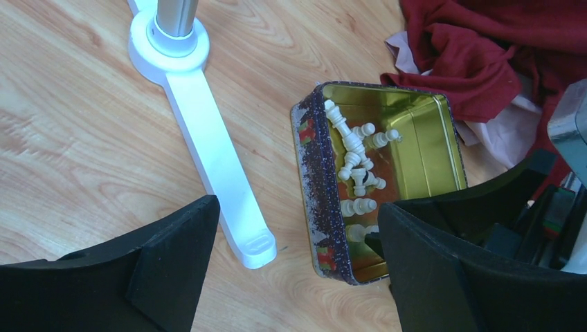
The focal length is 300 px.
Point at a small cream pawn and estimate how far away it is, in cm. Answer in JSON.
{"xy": [359, 172], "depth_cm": 29.6}
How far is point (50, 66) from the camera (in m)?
0.21
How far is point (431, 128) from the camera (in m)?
0.35
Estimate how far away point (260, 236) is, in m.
0.23
